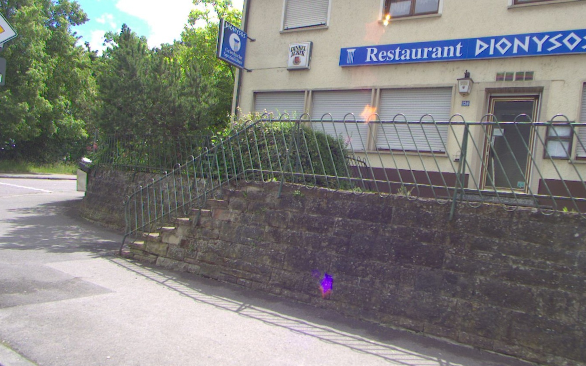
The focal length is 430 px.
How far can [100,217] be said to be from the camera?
10.4 m

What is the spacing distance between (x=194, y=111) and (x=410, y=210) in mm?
5691

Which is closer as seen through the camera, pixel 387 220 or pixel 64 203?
pixel 387 220

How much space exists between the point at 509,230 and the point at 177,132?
293 inches

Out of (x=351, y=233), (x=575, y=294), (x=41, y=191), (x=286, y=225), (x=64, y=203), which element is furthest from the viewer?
(x=41, y=191)

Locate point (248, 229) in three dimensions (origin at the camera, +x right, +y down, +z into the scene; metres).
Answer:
(-0.61, 0.64, 6.04)

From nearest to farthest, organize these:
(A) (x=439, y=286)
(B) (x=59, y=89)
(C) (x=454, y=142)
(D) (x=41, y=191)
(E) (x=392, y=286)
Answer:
(A) (x=439, y=286), (E) (x=392, y=286), (C) (x=454, y=142), (D) (x=41, y=191), (B) (x=59, y=89)

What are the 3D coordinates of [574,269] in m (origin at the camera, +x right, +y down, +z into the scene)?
(2.69, 0.80, 3.83)

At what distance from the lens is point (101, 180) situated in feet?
35.9

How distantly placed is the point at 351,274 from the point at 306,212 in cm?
103

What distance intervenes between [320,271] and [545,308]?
2516 mm

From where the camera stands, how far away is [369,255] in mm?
4950

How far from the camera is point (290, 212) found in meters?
5.75

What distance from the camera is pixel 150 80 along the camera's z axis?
1004 cm

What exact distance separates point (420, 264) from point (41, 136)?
31004 millimetres

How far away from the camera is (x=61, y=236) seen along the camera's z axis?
856 centimetres

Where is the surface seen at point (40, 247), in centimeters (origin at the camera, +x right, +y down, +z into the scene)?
(-410, 104, 735)

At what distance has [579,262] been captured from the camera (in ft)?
12.5

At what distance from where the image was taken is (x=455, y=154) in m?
9.65

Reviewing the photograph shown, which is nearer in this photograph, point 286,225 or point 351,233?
point 351,233

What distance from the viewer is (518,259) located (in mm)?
4110

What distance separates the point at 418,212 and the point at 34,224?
8423 millimetres
